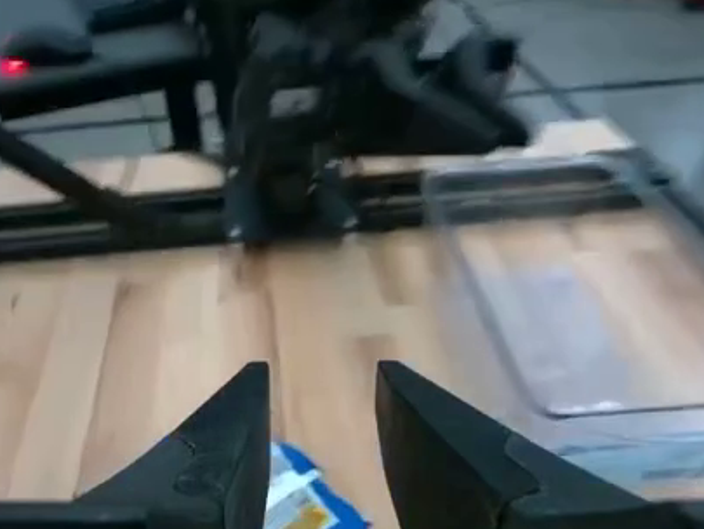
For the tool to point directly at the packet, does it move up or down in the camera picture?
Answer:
down
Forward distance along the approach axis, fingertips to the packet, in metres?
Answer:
0.154
